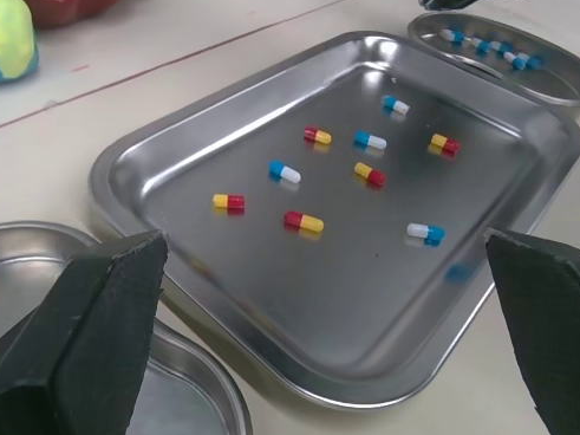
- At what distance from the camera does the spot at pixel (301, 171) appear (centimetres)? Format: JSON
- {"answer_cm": 30.5}
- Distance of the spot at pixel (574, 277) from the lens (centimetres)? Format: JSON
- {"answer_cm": 7.3}
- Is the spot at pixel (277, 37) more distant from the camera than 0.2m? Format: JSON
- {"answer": true}
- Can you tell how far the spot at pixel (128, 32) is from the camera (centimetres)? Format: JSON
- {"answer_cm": 40.6}
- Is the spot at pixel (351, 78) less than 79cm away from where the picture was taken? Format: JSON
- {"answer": true}
